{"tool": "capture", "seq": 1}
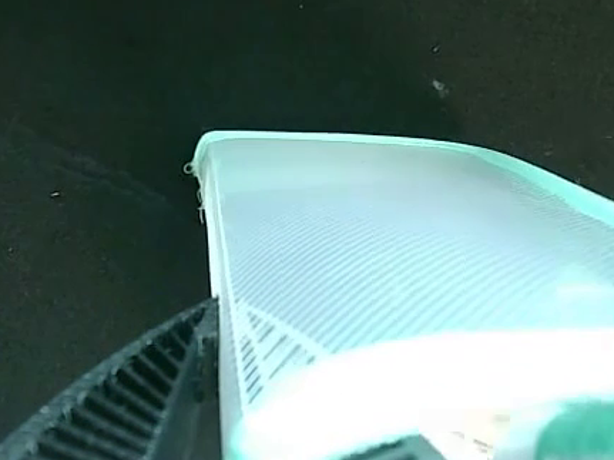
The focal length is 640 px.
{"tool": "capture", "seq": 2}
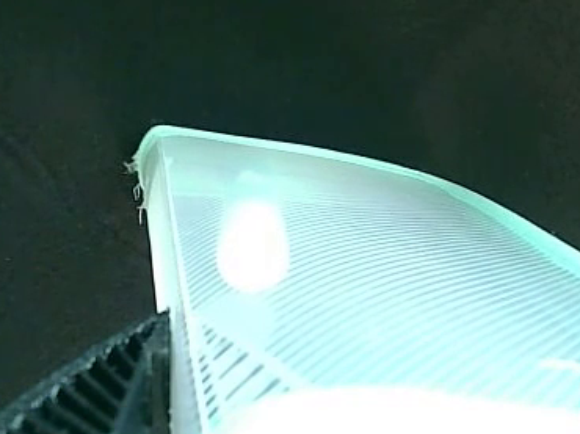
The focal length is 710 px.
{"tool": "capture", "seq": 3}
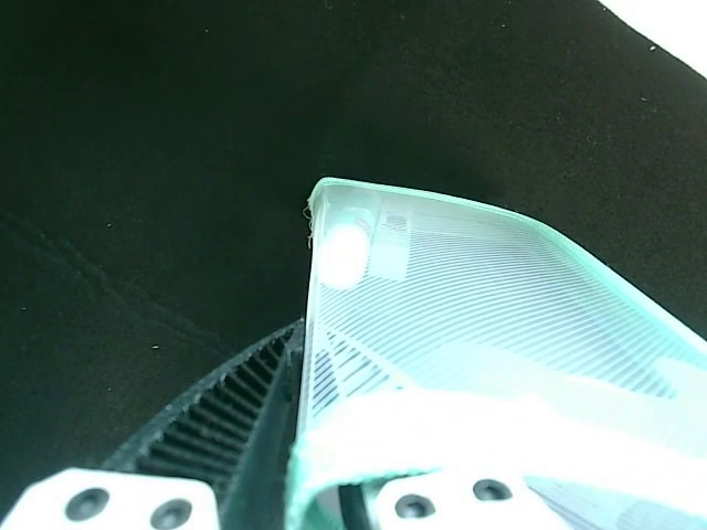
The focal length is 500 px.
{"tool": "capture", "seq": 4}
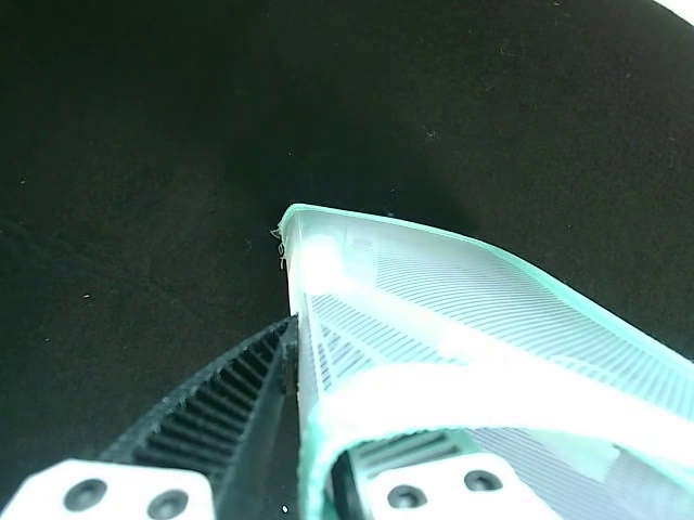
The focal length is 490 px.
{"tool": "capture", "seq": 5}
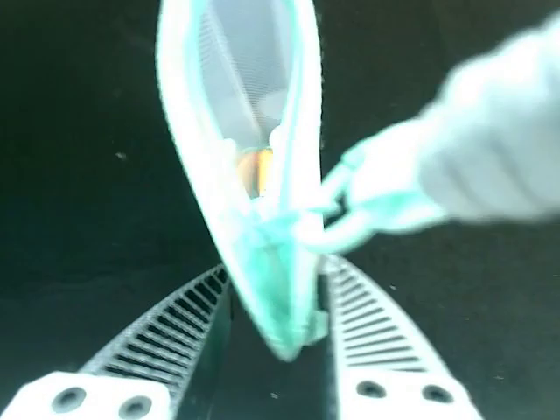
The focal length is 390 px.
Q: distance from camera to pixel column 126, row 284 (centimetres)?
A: 27.9
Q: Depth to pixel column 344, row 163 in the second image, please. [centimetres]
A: 29.0
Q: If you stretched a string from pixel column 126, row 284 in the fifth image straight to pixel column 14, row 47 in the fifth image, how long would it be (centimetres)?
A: 23.3
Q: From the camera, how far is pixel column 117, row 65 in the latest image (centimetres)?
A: 34.1
